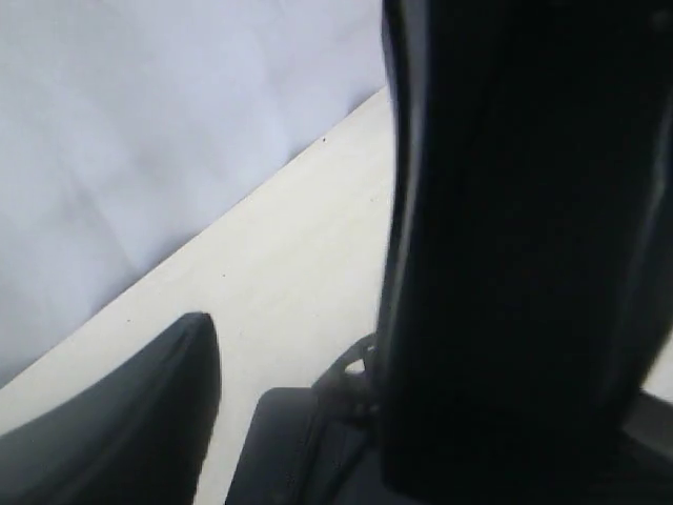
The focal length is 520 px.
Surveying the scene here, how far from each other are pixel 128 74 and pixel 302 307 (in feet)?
0.958

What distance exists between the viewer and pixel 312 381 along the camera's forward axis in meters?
0.406

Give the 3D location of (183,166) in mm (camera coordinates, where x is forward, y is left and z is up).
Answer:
(592, 172, 71)

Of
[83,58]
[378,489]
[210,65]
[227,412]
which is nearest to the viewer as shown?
[378,489]

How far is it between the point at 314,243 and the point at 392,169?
15.1 cm

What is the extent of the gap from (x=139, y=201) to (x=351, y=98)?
0.373 meters

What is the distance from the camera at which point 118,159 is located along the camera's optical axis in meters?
0.535

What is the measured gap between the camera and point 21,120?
46.2cm

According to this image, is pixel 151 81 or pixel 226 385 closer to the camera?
pixel 226 385

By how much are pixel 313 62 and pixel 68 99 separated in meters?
0.334

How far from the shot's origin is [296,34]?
67.7 centimetres

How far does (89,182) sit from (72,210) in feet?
0.107

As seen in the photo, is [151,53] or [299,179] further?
[299,179]

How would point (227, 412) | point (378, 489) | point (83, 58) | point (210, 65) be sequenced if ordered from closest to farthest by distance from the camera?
point (378, 489) → point (227, 412) → point (83, 58) → point (210, 65)

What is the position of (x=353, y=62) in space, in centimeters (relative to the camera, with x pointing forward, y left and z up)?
(78.3, -2.9, 25.1)

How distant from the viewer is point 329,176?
658 mm

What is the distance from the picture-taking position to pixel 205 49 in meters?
0.581

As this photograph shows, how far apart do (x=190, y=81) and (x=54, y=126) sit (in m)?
0.153

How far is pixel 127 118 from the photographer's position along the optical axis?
0.531 m

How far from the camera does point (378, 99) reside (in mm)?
811

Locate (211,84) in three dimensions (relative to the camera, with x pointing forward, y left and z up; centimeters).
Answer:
(59.6, 14.1, 16.5)

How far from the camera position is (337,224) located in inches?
22.32

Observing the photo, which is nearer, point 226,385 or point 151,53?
point 226,385
